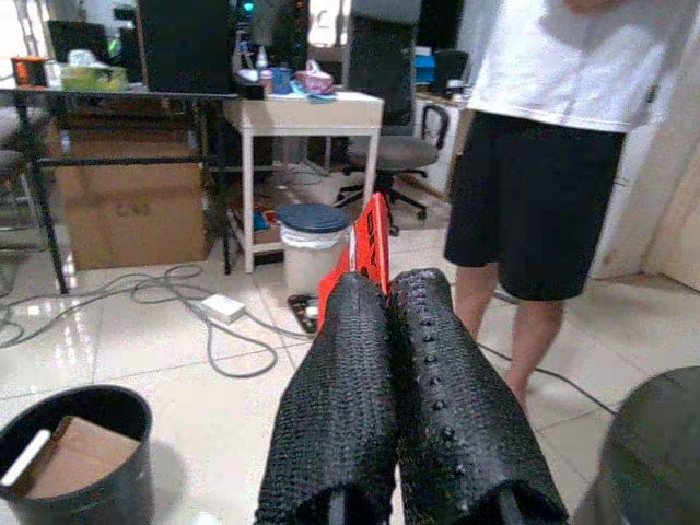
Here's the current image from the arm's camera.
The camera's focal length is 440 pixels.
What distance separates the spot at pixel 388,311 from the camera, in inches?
about 3.2 inches

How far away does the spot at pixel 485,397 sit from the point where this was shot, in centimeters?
about 6.0 centimeters

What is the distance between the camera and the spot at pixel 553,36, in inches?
about 34.0 inches

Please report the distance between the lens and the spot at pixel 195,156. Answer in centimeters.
about 158.5 centimeters

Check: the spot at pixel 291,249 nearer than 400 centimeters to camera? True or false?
true

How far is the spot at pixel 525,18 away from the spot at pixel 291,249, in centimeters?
about 102.1 centimeters

